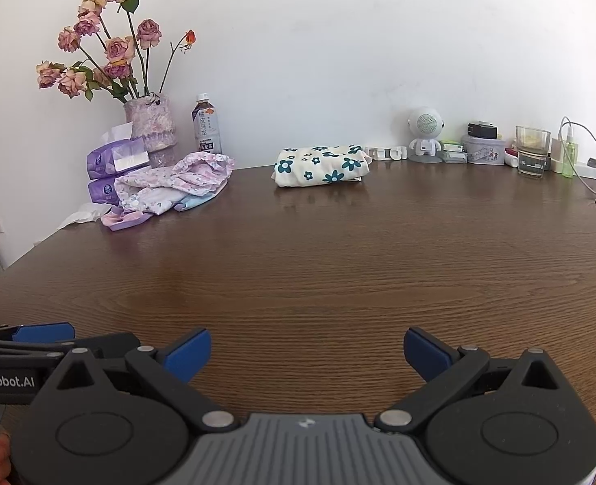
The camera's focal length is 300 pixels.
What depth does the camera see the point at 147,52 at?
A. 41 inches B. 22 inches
B. 22 inches

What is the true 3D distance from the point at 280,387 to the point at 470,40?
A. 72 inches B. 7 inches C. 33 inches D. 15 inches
C. 33 inches

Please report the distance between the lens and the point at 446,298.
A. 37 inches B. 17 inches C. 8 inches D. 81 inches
C. 8 inches

